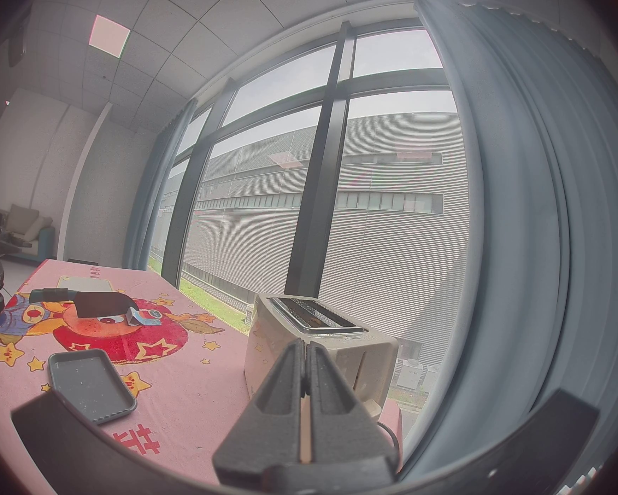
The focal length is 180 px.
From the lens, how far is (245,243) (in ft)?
3.34

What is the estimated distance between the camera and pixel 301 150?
0.92 metres

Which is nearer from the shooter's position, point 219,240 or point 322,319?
point 322,319

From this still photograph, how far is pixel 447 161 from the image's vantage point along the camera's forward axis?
531 millimetres

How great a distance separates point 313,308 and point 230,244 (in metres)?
0.96

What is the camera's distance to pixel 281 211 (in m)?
0.91

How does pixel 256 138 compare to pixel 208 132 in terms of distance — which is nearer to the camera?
pixel 256 138

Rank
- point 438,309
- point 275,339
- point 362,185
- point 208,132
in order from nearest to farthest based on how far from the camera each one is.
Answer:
point 275,339 < point 438,309 < point 362,185 < point 208,132

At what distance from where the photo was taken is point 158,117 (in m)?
2.12

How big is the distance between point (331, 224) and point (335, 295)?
10.93 inches

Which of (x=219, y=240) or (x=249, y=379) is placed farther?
(x=219, y=240)

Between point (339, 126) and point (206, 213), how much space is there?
45.49 inches

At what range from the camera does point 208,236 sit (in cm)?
126.1

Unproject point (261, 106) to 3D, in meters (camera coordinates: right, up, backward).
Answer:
(-0.403, 1.212, -1.305)

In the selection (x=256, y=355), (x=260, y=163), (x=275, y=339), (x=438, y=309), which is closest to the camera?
(x=275, y=339)

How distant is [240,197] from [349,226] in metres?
0.78

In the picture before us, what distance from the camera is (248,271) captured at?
38.30 inches

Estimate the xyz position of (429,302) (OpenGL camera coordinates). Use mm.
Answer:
(388, -176, -512)

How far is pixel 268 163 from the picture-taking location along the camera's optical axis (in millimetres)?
1041

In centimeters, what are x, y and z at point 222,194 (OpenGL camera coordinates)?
(-63.6, 38.7, -124.6)

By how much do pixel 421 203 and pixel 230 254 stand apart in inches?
40.80

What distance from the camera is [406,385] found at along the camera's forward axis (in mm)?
506

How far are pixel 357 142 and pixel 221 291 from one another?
113.6cm
